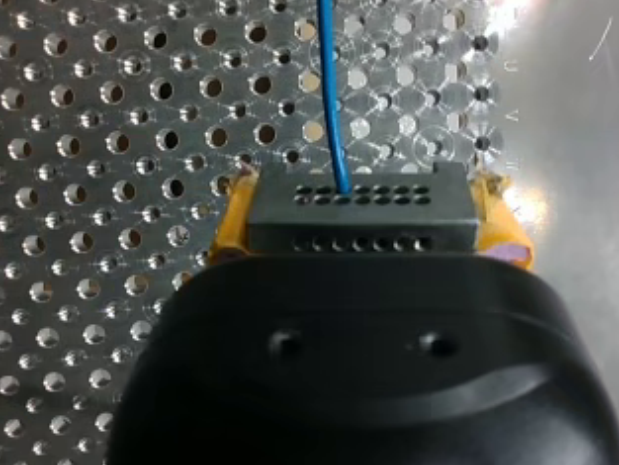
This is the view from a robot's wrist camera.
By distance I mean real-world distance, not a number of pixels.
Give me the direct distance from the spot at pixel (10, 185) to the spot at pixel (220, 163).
Around 0.087 m, point to point.
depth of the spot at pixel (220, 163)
The depth is 0.250 m.
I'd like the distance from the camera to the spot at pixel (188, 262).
Estimated at 0.256 m.
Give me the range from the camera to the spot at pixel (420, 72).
Estimated at 0.243 m.
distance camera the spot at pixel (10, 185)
It's about 0.253 m away.
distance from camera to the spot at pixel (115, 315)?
That's 0.260 m.
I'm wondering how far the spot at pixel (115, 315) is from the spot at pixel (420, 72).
Around 0.165 m.
